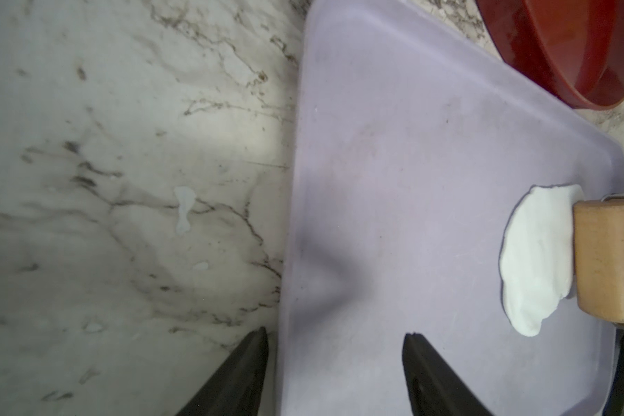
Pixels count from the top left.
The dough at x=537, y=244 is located 19.7 cm from the end effector's fingertips.
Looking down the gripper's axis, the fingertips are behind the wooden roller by 11.0 cm.
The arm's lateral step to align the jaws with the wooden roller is 23.2 cm right.
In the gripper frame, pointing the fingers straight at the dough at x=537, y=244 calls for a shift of 16.9 cm right and 2.2 cm down.
